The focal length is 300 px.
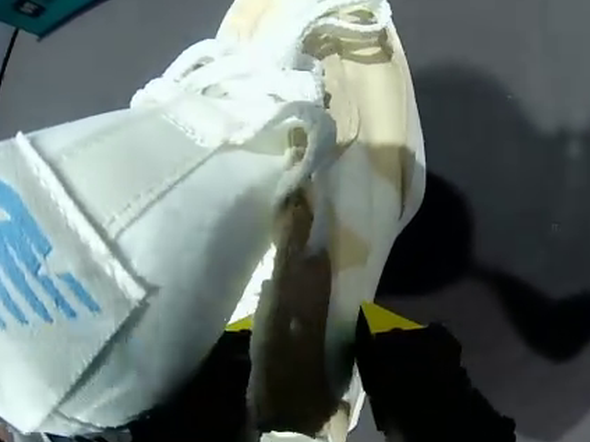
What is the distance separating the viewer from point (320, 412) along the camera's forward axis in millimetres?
85

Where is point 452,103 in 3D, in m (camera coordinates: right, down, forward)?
(0.086, -0.063, 0.136)

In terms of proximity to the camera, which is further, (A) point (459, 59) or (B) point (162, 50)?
(B) point (162, 50)

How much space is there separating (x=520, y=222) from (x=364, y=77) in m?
0.118

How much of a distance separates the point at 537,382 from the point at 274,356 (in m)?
0.187

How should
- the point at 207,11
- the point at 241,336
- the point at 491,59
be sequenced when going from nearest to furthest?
the point at 241,336 < the point at 491,59 < the point at 207,11

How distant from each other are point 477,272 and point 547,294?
0.177 ft

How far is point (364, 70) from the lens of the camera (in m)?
0.097

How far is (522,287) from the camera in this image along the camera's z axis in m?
0.131

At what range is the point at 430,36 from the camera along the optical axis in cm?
13.5

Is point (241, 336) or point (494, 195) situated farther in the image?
point (494, 195)

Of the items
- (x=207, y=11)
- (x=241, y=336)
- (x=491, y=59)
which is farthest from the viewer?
(x=207, y=11)

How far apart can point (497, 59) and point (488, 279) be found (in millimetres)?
129

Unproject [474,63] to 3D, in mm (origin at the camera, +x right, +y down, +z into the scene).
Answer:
(102, -89, 129)

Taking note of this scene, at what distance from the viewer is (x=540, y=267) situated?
126 millimetres

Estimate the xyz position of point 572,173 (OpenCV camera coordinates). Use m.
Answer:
(0.162, -0.024, 0.115)

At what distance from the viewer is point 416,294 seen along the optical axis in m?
0.151

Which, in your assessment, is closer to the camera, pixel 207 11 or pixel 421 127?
pixel 421 127

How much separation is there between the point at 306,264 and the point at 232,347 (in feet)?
0.109

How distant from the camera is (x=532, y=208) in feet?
0.414

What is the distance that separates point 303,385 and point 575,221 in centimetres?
17.2

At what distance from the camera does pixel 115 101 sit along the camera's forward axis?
0.215 meters

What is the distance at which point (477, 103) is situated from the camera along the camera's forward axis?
0.132 metres
